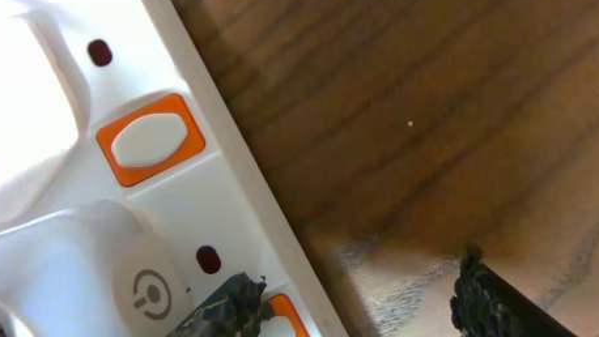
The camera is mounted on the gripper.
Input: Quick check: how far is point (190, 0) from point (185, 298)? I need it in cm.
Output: 8.1 cm.
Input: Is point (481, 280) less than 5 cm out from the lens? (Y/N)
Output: N.
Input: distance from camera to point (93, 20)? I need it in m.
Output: 0.104 m.
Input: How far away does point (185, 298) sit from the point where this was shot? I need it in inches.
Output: 3.5 in.
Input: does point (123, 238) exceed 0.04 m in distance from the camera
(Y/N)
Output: Y.
